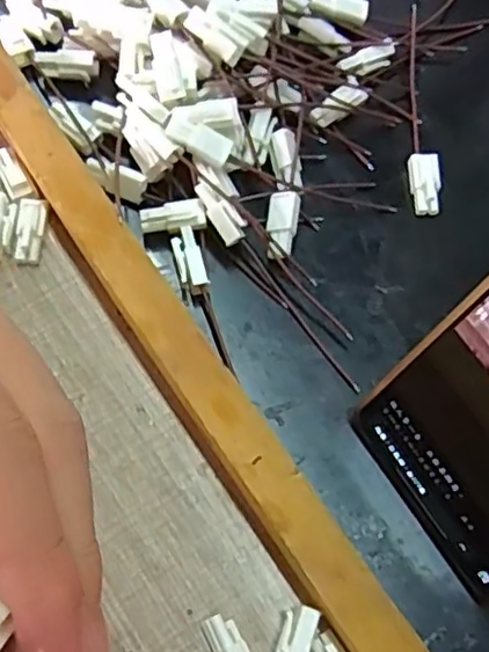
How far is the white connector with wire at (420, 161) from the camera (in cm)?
28.6
